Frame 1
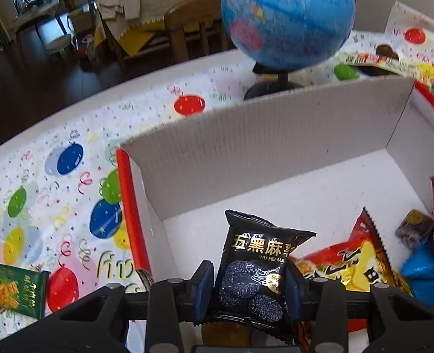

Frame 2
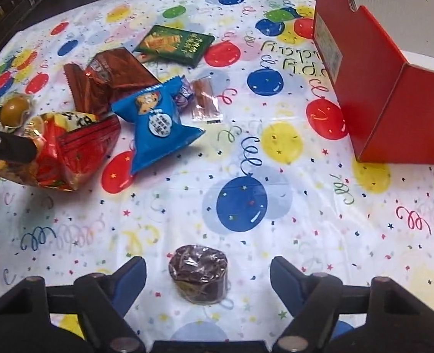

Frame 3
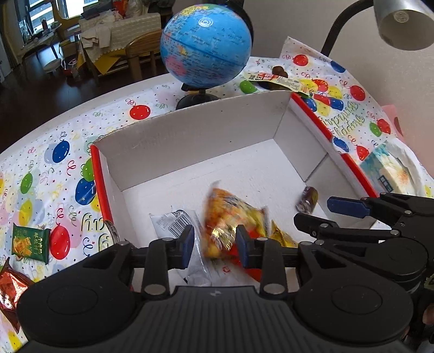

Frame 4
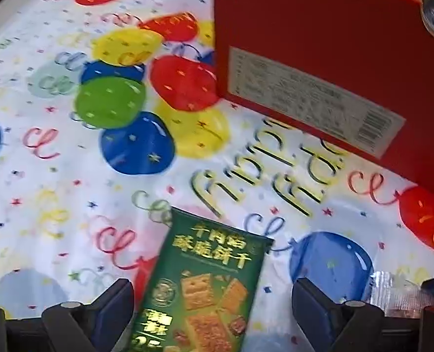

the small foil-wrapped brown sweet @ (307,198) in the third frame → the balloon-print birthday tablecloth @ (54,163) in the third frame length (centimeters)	44
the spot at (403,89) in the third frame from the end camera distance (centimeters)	15
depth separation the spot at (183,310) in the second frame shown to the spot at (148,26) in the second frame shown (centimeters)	21
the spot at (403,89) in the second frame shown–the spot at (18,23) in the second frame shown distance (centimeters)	332
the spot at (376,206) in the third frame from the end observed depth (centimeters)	21
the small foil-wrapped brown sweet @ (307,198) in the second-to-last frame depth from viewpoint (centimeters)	28
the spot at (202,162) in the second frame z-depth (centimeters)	24
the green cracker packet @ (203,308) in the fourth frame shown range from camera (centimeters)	15
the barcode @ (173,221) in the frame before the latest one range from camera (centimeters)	23
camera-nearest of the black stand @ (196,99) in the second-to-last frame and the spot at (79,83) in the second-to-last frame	black stand @ (196,99) in the second-to-last frame
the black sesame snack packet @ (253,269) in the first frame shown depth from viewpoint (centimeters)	13
